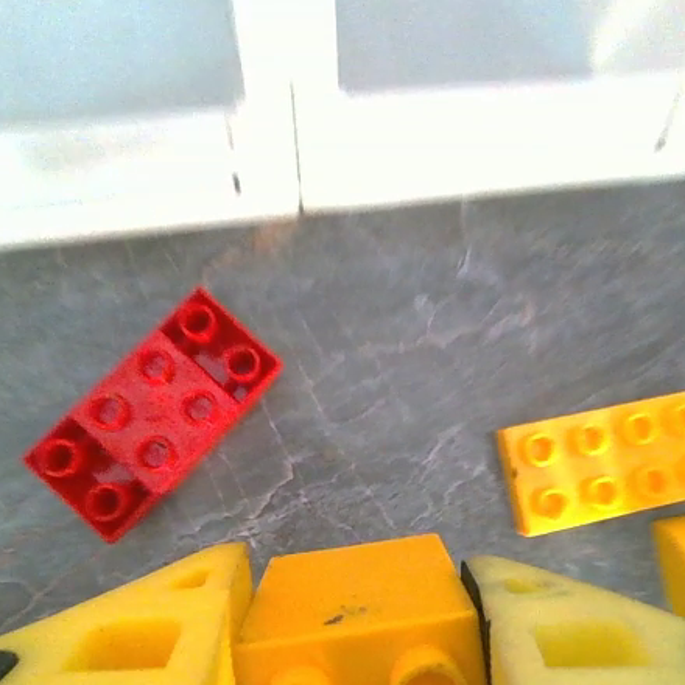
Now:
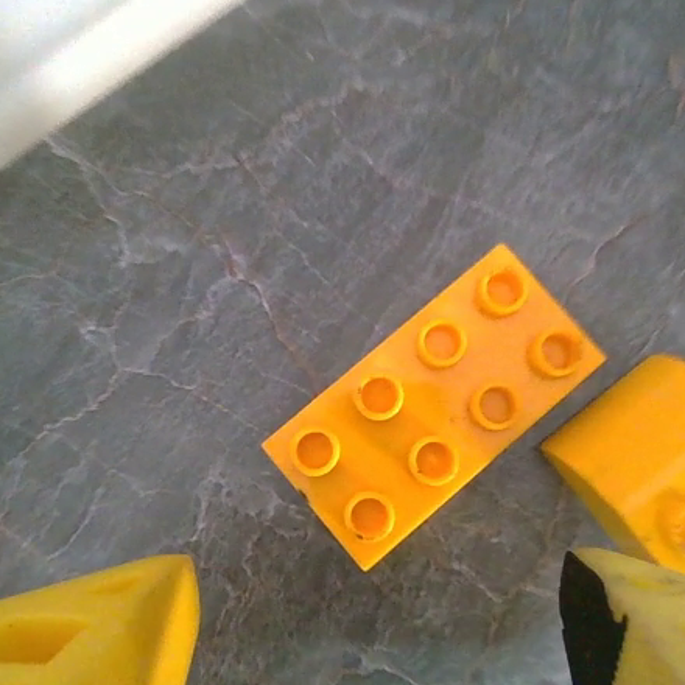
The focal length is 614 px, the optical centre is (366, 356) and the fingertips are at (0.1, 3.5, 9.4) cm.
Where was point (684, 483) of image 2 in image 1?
out of view
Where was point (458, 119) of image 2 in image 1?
out of view
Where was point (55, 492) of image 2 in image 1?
[353, 387]
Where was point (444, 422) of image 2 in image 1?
[621, 474]
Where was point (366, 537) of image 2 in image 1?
[544, 516]
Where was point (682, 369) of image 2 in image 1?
out of view
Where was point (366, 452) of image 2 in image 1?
[567, 466]
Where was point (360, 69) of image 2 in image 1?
[651, 240]
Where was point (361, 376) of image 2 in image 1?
[586, 421]
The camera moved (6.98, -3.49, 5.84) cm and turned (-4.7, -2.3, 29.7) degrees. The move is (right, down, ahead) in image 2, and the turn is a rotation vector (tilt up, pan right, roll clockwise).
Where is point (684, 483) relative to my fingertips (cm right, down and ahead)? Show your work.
In image 1: out of view, so can't triangulate
Depth by eye ≈ 10.8 cm
Right of the camera = (x - centre x) × depth / focal length = (684 - 366) × 10.8 / 614 = 5.6 cm
Down from the camera = (y - centre y) × depth / focal length = (483 - 356) × 10.8 / 614 = 2.2 cm
Offset = (right, down, depth) - fingertips = (5.6, 2.2, 10.8) - (0.1, 3.5, 9.4) = (5.5, -1.3, 1.4) cm
Is that point where the fingertips would close? no
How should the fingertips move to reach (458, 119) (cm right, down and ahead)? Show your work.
In image 1: out of view, so can't triangulate
Depth by eye ≈ 13.8 cm
Right of the camera = (x - centre x) × depth / focal length = (458 - 366) × 13.8 / 614 = 2.1 cm
Down from the camera = (y - centre y) × depth / focal length = (119 - 356) × 13.8 / 614 = -5.3 cm
Offset = (right, down, depth) - fingertips = (2.1, -5.3, 13.8) - (0.1, 3.5, 9.4) = (2.0, -8.8, 4.4) cm
Is that point where the fingertips would close? no
